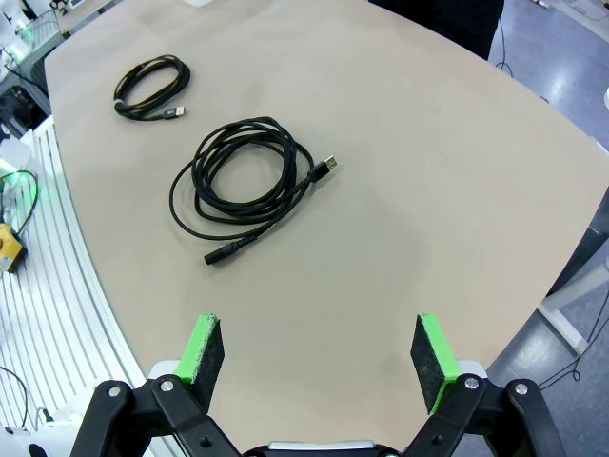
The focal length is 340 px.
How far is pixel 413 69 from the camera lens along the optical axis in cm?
42.9

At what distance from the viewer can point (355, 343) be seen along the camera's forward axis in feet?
0.966

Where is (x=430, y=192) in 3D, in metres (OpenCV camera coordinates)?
(0.131, -0.045, 0.345)

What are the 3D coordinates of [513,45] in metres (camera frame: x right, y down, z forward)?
(1.322, -1.211, 1.690)

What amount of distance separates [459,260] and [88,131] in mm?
572

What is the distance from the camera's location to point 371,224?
340 millimetres

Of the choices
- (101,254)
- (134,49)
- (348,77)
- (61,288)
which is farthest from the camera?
(134,49)

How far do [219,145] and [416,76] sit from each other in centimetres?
27.6

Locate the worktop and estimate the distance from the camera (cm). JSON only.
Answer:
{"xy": [428, 191], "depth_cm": 34.6}

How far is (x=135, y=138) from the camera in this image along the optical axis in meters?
0.450

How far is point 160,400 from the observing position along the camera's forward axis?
0.085 meters

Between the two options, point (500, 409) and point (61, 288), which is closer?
point (500, 409)

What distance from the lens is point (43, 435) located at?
286mm

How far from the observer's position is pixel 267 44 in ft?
1.638

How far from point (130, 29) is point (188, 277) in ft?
2.178

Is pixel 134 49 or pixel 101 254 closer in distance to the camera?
pixel 101 254

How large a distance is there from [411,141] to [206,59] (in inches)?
14.25

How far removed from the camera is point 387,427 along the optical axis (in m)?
0.259
